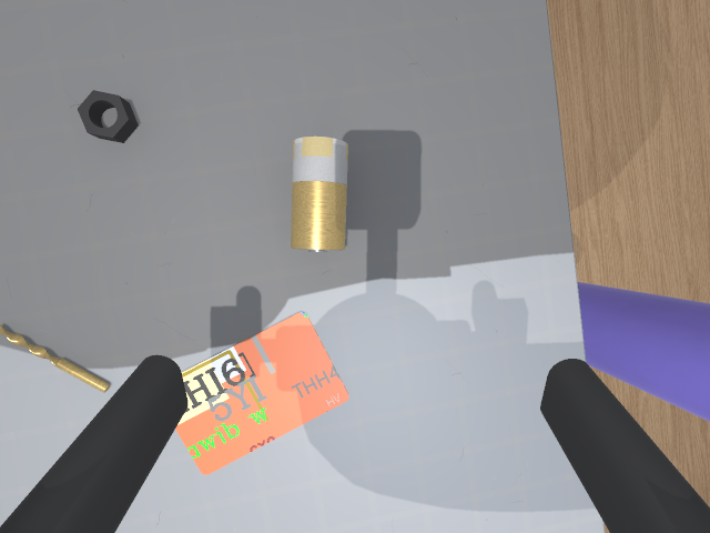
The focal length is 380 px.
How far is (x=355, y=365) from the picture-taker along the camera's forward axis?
20.4cm

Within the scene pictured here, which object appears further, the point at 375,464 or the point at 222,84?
the point at 375,464

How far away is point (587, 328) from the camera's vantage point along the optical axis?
386 millimetres

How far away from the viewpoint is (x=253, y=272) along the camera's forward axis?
195mm

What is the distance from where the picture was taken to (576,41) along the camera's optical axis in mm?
1079

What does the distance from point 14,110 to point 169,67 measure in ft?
0.241

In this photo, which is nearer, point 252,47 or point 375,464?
point 252,47

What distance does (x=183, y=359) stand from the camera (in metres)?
0.195

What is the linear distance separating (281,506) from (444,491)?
9.0 centimetres

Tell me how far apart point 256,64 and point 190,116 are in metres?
0.041

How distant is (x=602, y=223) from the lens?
1125 millimetres

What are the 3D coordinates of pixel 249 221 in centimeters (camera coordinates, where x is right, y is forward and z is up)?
(-5.3, 19.3, 2.3)

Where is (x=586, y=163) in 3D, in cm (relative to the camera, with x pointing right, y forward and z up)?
(66.8, 110.7, 29.6)

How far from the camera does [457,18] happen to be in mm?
196

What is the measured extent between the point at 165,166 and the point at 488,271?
17.4cm

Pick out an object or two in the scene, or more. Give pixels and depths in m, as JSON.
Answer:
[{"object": "battery", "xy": [318, 193], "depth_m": 0.170}, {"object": "card", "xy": [257, 392], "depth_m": 0.199}, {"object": "nut", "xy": [98, 109], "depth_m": 0.178}]

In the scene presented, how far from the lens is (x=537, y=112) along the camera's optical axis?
0.204 m
